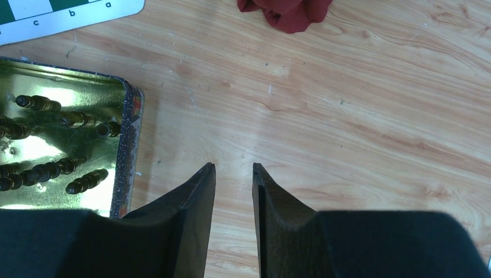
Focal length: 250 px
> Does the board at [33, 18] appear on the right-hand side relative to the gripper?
no
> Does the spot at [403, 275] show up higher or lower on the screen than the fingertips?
The spot at [403, 275] is lower in the picture.
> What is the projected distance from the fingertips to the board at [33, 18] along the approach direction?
18 centimetres or so.
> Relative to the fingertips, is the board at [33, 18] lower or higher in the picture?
The board at [33, 18] is higher in the picture.
